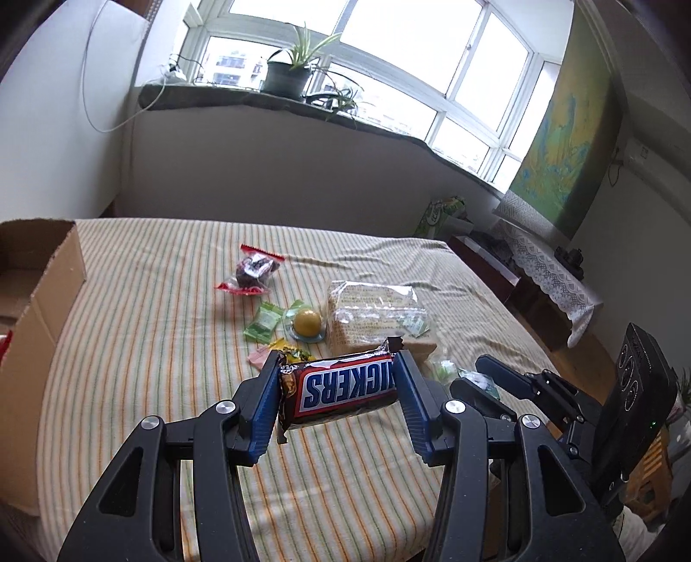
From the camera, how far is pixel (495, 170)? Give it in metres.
1.837

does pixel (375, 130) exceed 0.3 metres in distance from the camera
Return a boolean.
True

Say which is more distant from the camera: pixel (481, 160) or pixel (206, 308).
pixel (481, 160)

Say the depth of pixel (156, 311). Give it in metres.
0.196

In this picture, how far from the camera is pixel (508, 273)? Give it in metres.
0.858

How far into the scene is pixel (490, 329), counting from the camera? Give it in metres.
0.361

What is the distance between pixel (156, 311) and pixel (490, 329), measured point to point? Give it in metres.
0.430

